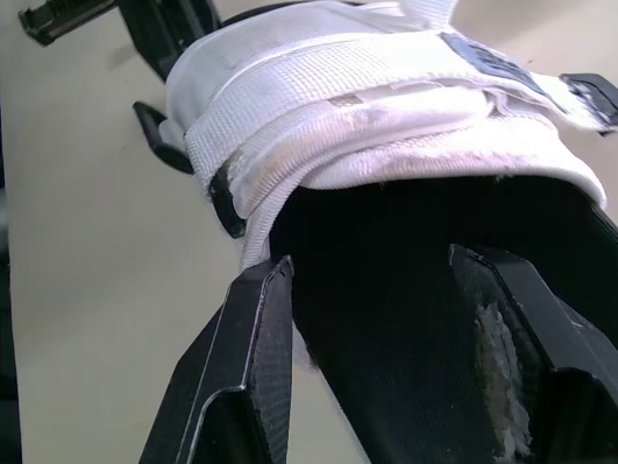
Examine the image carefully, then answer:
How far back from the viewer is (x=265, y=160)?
10.3 centimetres

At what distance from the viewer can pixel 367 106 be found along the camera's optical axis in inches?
4.04

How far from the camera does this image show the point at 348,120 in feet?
0.33

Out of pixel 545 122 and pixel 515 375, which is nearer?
pixel 515 375

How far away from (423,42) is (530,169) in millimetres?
44

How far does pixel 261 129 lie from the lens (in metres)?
0.11

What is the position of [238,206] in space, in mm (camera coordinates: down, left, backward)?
(-6, 17, -111)

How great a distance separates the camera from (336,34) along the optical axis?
119 millimetres

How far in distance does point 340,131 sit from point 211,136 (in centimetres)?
3.3

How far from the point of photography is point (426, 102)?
10.5 cm

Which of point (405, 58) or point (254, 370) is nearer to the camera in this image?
point (254, 370)

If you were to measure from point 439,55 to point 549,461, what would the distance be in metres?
0.09

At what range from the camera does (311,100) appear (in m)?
0.10

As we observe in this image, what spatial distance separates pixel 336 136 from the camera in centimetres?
10.2

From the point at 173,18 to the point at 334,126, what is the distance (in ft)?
0.34

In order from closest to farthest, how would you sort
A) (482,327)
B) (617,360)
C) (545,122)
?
(617,360)
(482,327)
(545,122)

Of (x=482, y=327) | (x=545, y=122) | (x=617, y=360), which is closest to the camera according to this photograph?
(x=617, y=360)

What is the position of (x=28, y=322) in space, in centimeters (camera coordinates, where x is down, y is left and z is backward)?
(3.9, 12.2, -20.2)

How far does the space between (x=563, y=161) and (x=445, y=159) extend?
3.0 centimetres

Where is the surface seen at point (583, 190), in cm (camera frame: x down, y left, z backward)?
(-1.1, -7.0, -11.2)

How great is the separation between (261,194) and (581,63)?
146 mm

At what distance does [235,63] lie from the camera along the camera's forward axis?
0.12 metres

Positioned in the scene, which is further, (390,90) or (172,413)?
(390,90)
